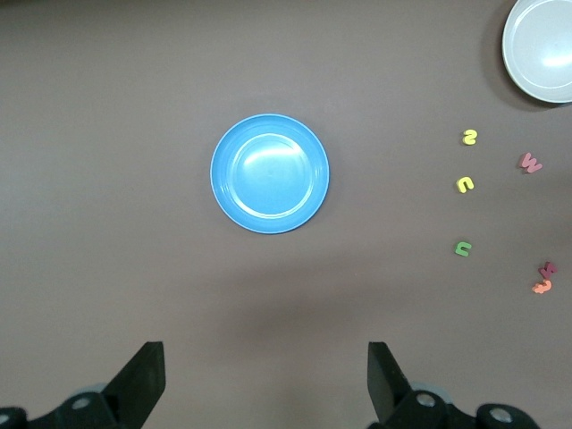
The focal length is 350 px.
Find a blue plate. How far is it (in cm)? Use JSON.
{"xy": [269, 165], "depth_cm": 59.1}
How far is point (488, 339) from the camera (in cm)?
62.6
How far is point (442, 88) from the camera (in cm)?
57.9
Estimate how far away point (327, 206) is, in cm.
60.3
